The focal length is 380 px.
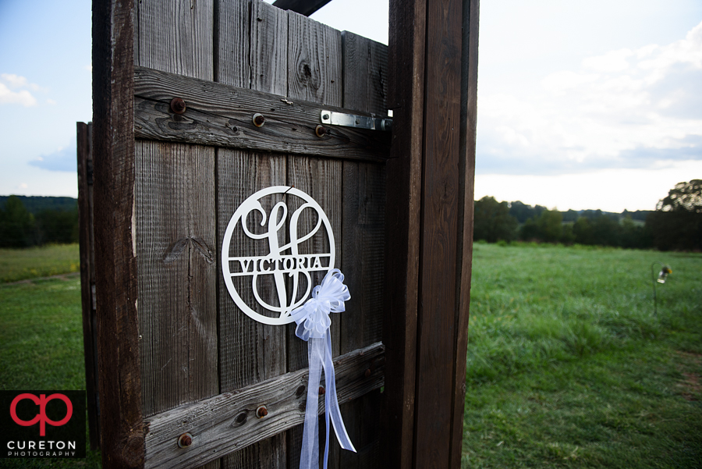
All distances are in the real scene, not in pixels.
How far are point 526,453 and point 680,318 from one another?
4975 millimetres

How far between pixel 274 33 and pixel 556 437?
3.40 m

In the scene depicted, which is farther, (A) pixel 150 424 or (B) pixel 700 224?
(B) pixel 700 224

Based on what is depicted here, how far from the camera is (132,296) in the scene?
97 cm

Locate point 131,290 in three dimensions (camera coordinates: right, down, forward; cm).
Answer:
(-56, 14, 96)

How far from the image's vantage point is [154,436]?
3.41 feet

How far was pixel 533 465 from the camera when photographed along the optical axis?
2.63 meters

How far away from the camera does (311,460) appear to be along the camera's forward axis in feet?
4.46

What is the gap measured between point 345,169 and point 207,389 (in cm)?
91

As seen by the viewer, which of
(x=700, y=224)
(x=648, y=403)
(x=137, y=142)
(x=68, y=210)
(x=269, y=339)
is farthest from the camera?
(x=700, y=224)

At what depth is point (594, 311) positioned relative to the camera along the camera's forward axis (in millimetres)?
5801

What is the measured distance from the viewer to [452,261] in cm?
159

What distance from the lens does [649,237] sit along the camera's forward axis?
15555mm

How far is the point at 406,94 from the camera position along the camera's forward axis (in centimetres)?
141

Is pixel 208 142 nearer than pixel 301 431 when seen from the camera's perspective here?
Yes

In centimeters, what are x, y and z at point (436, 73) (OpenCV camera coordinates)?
(33, -63, 147)

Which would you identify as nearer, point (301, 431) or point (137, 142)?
point (137, 142)

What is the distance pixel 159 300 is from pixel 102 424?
0.33m

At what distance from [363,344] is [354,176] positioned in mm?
706

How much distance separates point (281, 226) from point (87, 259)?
2174 millimetres

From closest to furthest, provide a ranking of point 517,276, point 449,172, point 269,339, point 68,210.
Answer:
point 269,339 < point 449,172 < point 517,276 < point 68,210

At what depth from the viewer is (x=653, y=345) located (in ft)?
16.3

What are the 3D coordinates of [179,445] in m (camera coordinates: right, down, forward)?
(-0.50, 0.61, 1.09)
